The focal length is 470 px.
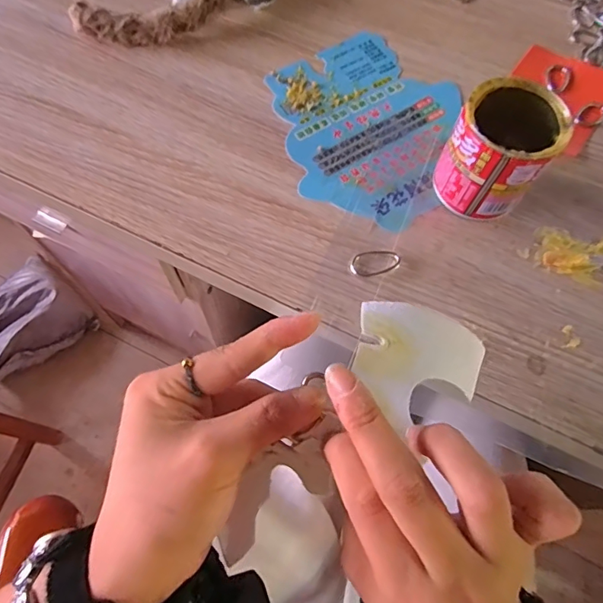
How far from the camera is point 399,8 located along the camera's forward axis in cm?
42.6

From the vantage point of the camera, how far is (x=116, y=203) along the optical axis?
32.9 cm

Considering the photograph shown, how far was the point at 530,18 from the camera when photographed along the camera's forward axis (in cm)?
42.7

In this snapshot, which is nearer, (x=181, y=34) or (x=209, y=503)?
(x=209, y=503)

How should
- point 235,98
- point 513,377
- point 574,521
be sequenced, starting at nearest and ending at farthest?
point 574,521 < point 513,377 < point 235,98

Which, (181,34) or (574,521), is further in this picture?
(181,34)

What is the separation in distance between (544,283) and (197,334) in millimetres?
516

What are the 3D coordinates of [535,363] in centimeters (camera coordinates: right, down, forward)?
(15.0, 4.0, 30.9)

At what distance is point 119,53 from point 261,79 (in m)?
0.121

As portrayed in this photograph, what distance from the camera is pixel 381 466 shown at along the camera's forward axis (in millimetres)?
166

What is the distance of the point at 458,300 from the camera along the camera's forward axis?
32.1 centimetres

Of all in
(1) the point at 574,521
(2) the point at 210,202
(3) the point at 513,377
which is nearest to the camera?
(1) the point at 574,521

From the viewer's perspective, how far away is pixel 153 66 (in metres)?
0.384

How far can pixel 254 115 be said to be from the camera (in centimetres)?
36.9

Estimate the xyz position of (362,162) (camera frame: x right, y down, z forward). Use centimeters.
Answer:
(4.6, -10.6, 35.8)

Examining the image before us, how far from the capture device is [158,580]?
0.182m

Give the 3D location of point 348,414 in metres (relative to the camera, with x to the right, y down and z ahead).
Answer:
(0.017, 0.041, 0.173)

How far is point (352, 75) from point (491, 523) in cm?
34.8

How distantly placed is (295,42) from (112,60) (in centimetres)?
15.4

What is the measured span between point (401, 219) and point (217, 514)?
0.235 m

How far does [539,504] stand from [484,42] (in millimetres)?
391

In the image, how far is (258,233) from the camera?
0.329 metres
